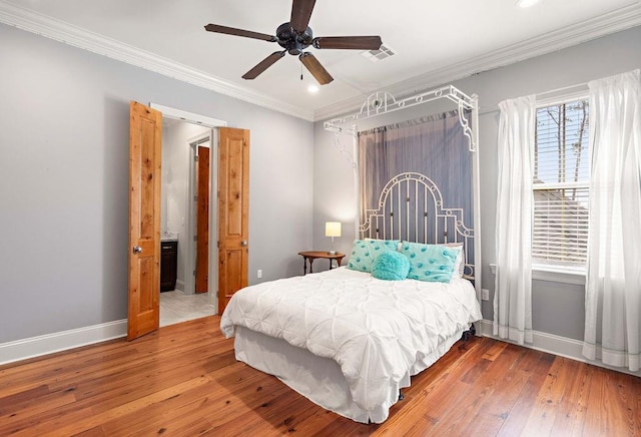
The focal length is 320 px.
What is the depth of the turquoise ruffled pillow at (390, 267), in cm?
327.7
